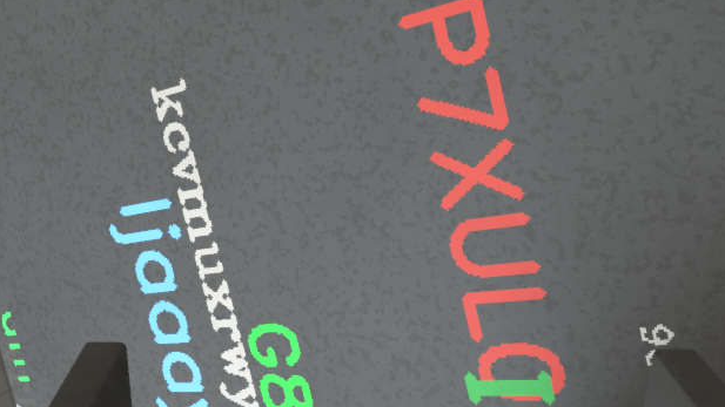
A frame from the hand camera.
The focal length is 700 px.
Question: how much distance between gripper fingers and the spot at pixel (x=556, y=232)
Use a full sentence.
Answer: The distance from the fingertips to the spot at pixel (x=556, y=232) is 0.101 metres.

